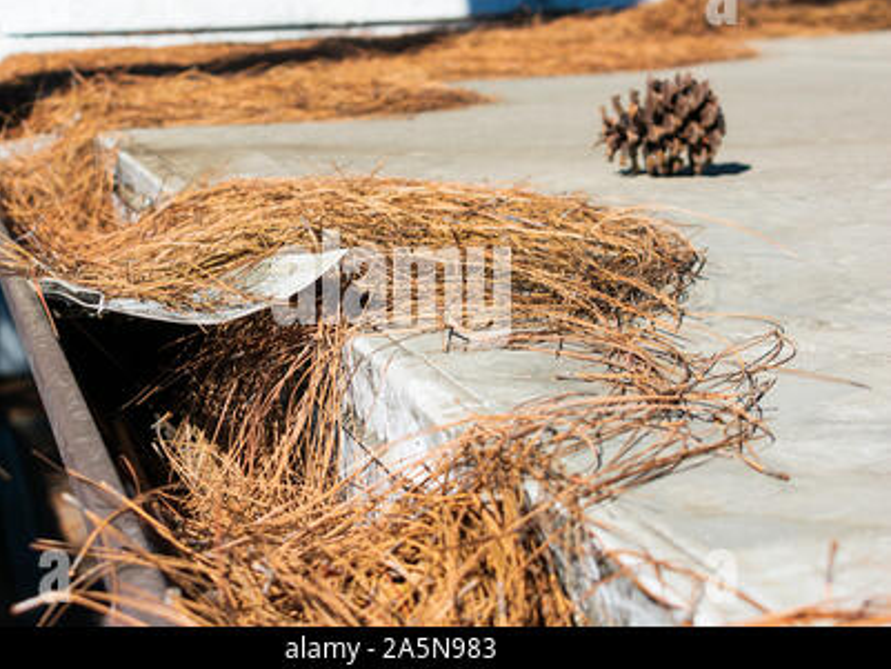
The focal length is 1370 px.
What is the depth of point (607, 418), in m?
0.624
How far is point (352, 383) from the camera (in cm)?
74.0
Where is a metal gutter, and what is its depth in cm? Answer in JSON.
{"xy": [76, 430], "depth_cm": 70.4}
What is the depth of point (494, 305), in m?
0.742
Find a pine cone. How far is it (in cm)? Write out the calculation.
Position in the image: (665, 127)
Edges: (598, 141), (723, 114)
Span in the image = sqrt((723 - 598)^2 + (141 - 114)^2) = 128 px
Physical span: about 10.0 cm
Distance = focal length * physical span / span in the image = 1370 * 10.0 / 128 = 107.0 cm
